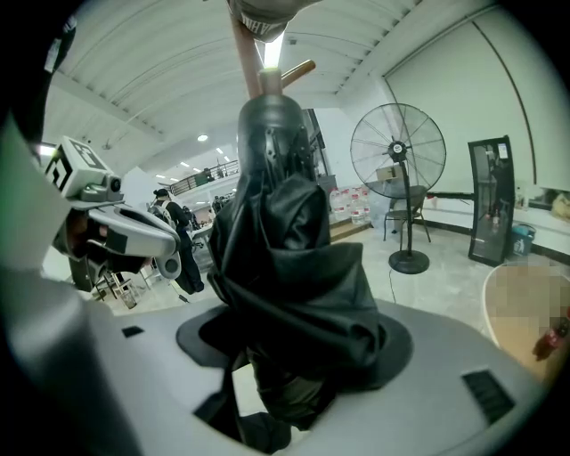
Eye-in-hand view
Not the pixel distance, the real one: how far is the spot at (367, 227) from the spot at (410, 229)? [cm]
124.1 cm
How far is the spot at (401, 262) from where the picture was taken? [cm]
106.6 cm
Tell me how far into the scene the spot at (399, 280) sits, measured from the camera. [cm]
92.2 cm
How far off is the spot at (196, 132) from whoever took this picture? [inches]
79.2 in
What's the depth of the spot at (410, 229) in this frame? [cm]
99.3 cm
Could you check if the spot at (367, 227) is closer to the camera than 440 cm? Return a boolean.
True
